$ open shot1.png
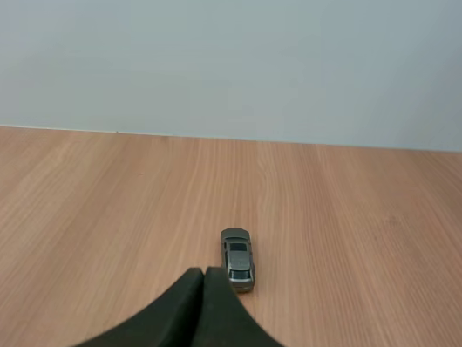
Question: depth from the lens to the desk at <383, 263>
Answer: about 0.294 m

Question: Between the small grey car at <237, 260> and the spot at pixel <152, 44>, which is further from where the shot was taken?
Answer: the spot at pixel <152, 44>

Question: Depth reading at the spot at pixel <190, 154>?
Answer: about 0.446 m

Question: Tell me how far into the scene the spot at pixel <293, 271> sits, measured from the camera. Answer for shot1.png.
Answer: about 0.285 m

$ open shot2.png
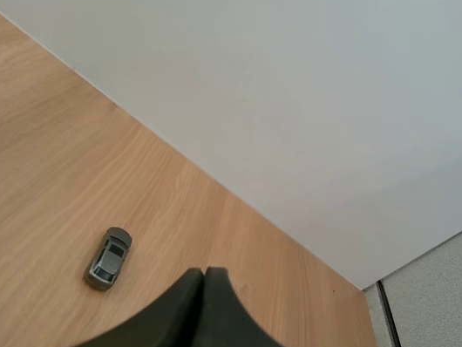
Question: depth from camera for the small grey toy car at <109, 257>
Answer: about 0.303 m

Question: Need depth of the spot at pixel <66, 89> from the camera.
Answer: about 0.448 m

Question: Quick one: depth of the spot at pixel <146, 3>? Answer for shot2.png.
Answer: about 0.424 m

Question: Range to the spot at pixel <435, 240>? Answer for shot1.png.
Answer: about 0.322 m

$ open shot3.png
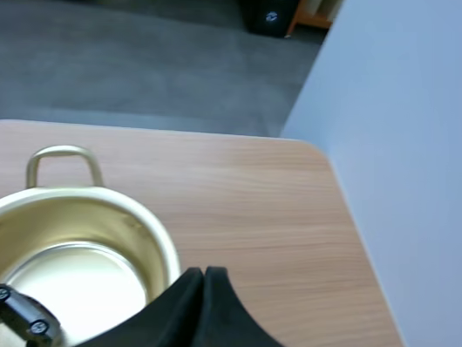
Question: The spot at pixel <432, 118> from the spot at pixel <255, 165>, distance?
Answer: about 0.215 m

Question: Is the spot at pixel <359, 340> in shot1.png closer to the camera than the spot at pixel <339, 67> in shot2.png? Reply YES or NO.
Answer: YES

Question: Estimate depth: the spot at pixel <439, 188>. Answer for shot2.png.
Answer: about 0.481 m

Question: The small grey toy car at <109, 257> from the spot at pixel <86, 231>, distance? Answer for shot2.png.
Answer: about 0.045 m

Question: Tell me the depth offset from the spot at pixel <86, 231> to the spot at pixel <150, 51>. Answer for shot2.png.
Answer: about 0.124 m

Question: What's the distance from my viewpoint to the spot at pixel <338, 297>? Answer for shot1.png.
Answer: about 0.263 m

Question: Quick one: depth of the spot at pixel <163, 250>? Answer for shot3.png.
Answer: about 0.270 m

